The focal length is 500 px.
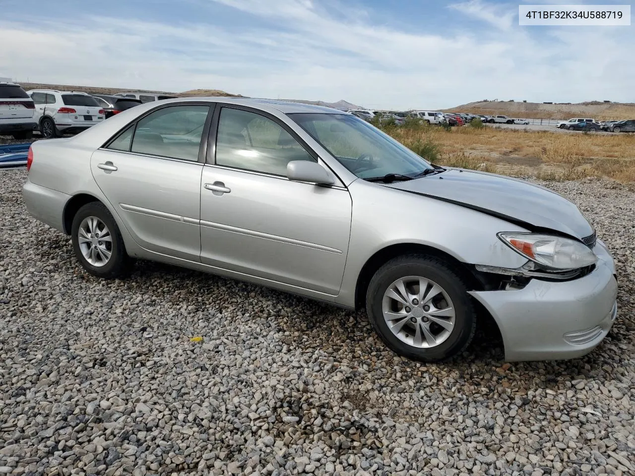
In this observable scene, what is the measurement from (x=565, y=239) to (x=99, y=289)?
3.72 meters

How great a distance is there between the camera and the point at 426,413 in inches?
113

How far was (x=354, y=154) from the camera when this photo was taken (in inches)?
149

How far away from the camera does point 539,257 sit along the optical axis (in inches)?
115

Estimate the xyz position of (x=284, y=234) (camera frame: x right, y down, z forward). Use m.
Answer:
(-0.23, -0.03, 3.49)

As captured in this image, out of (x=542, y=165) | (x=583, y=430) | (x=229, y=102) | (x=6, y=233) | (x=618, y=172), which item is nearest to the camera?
(x=583, y=430)

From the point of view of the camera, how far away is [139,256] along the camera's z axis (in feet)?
14.2

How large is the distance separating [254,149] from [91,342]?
182 cm

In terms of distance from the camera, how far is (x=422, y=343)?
324 cm

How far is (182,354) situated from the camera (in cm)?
343

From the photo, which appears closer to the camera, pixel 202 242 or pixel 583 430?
pixel 583 430

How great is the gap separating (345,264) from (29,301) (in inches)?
108

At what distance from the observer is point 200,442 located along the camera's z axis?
257 cm

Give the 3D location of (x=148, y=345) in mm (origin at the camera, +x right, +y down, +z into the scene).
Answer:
(-1192, 759, 3523)

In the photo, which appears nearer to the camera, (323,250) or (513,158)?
(323,250)

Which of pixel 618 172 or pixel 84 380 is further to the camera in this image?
pixel 618 172

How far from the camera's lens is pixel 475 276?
2.99 meters

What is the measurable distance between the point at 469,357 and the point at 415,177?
137 centimetres

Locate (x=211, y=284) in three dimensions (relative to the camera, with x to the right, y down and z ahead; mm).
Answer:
(-975, 429, 4586)

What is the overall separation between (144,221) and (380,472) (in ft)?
9.01

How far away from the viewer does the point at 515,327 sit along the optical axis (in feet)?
9.61

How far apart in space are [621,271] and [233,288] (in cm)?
389

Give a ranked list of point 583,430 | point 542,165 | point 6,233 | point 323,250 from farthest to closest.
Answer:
1. point 542,165
2. point 6,233
3. point 323,250
4. point 583,430
